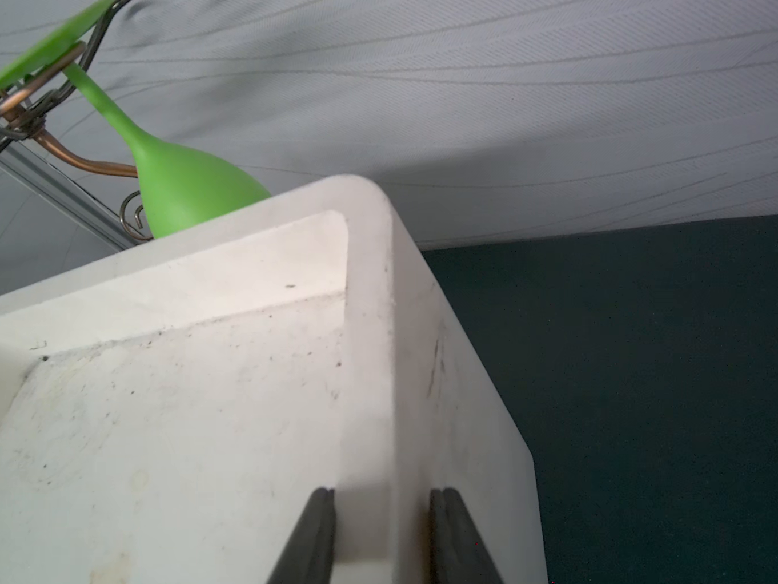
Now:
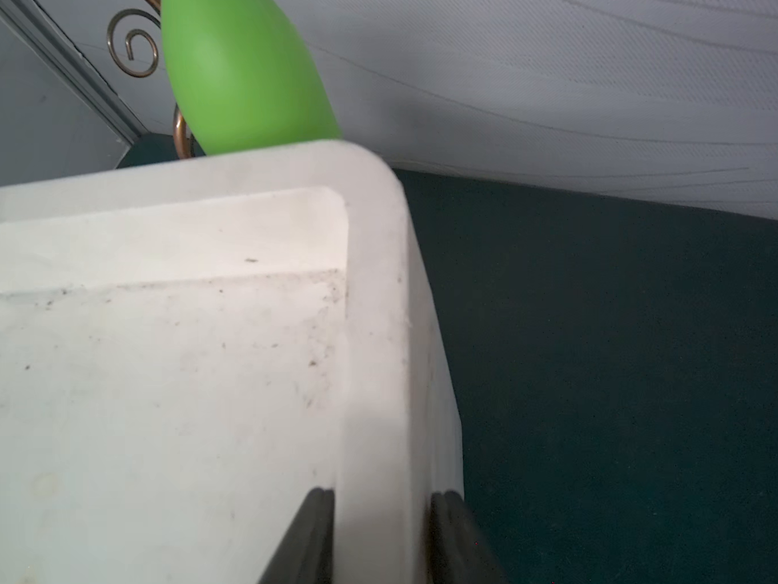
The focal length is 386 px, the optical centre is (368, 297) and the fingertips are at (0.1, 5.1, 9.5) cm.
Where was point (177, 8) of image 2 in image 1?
[150, 186]
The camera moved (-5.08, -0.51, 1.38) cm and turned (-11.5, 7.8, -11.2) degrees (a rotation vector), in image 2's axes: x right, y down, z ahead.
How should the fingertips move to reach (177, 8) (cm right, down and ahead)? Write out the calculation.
In image 1: (150, 186)
Lens distortion: small
Corrected for the turn = (150, 186) rotated by (11.5, -7.8, 11.2) degrees = (87, 24)
Shift in x = 87 − 177 = -90 px
Pixels from centre = 87 − 368 = -281 px
Depth = (focal length × move right − pixels from centre × move ahead) / shift = (386 × (-5.08) − (-281) × 1.38) / (-90) = (-1960.88 − (-387.78)) / (-90) = -1573.1 / (-90) = 17.5 cm
Right of the camera ≈ -8.8 cm
Down from the camera ≈ -12.3 cm
Offset = (right, down, depth) − fingertips = (-8.8, -12.3, 17.5) − (0.1, 5.1, 9.5) = (-8.9, -17.4, 8.0) cm
Would the fingertips close on that exact spot? no
